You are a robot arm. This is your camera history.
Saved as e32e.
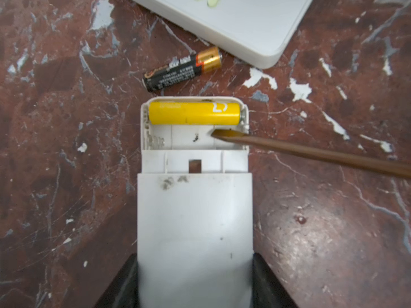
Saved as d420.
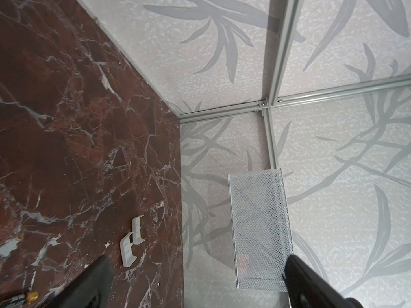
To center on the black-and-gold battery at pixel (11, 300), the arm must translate left.
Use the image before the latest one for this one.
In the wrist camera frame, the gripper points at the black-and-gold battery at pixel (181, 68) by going up.
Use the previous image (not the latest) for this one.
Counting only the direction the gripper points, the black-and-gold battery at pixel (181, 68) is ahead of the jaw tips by 0.05 m.
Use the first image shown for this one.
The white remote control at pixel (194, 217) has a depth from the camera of 0.08 m.
